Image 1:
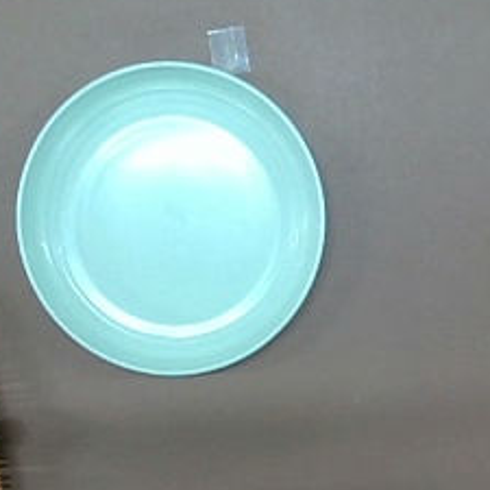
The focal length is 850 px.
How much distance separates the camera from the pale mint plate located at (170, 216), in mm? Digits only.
553
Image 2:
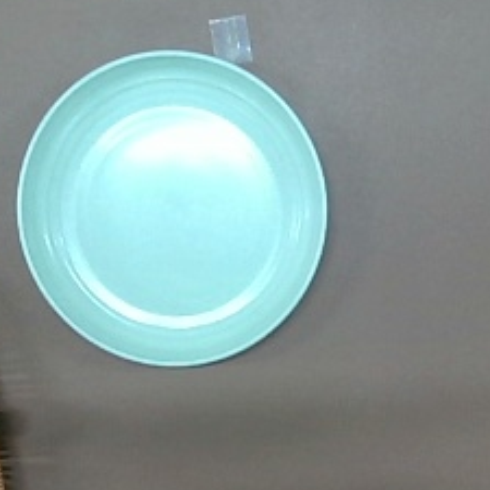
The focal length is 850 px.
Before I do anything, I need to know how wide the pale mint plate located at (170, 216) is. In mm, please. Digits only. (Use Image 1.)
199
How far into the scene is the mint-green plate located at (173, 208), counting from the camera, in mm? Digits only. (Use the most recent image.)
550
